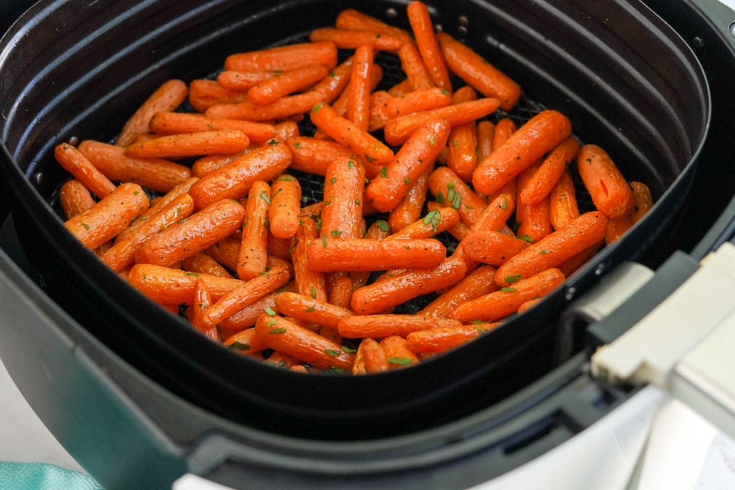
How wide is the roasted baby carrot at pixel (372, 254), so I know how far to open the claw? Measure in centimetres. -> Something like 1.1cm.
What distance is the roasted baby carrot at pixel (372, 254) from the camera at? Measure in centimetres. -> I'd say 42.7cm.
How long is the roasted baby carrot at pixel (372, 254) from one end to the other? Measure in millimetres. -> Looks like 51mm.
